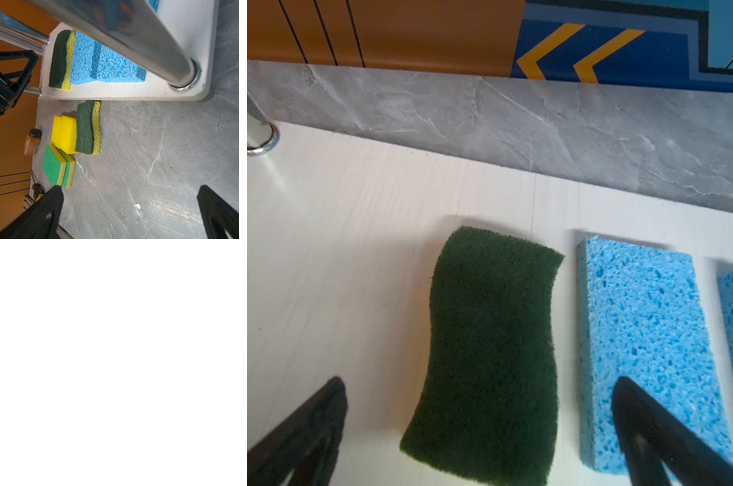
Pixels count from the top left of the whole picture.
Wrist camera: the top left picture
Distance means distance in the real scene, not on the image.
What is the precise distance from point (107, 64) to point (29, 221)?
159 mm

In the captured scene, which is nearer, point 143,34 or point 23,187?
point 143,34

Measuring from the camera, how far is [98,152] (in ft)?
1.006

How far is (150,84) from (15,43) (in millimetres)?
865

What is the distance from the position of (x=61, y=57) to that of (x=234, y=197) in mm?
339

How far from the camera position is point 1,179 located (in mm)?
652

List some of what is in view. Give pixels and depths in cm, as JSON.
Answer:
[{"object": "small brown bottle", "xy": [33, 142], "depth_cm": 60.3}, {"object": "shiny shelf post", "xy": [141, 41], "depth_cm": 6.9}]

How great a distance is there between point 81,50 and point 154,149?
7.83 inches

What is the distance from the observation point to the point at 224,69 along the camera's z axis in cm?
14.6

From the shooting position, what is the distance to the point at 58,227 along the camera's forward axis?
41.4 centimetres

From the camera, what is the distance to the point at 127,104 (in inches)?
10.17

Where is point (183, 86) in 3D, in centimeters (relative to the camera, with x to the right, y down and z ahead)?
(5.7, -2.8, 11.3)

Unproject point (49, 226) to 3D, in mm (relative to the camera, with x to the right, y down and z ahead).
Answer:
(-41, 61, 87)

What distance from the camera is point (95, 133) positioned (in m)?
0.302

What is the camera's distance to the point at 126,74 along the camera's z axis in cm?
15.0

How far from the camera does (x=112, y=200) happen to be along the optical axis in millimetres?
265

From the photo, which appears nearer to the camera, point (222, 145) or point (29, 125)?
point (222, 145)

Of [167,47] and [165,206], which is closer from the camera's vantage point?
[167,47]
